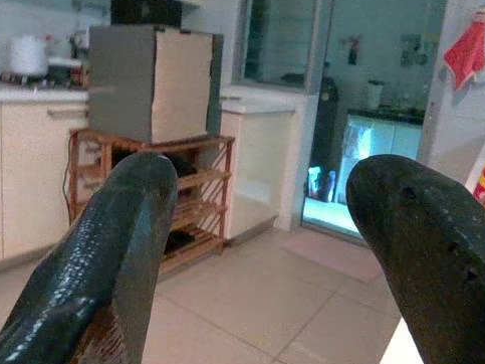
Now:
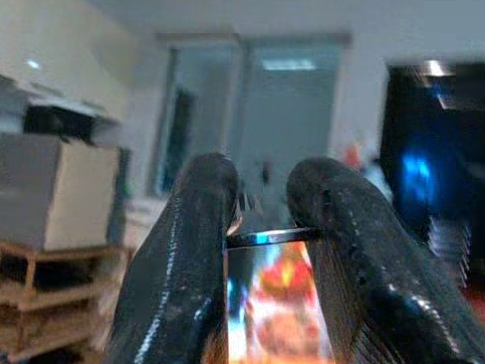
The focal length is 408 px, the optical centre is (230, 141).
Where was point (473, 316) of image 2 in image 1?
on the gripper
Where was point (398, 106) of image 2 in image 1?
out of view
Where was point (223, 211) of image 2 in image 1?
on the gripper
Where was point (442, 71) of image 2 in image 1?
out of view
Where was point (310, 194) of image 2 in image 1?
on the gripper
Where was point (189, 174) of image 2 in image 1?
on the gripper
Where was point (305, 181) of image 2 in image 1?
on the gripper
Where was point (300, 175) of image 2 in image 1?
on the gripper
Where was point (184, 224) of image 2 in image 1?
on the gripper
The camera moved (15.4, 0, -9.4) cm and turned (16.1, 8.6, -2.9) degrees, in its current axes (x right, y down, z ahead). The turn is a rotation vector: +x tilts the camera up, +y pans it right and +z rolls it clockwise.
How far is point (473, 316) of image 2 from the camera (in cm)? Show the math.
In image 1: it moves with the camera, so can't triangulate
Estimated depth ≈ 6.1 cm
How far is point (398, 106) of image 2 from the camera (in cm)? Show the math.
In image 1: out of view, so can't triangulate
Estimated depth ≈ 67.5 cm
